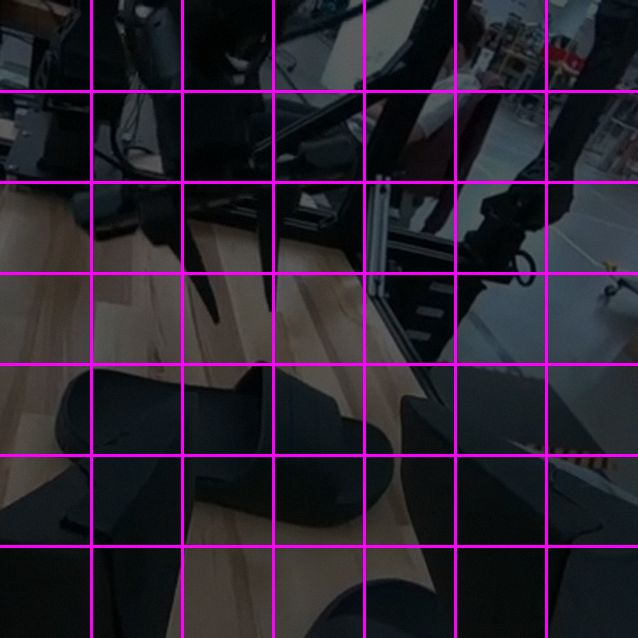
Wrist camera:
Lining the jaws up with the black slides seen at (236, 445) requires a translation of 24 mm to the left and 164 mm down.
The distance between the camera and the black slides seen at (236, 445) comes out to 406 mm.
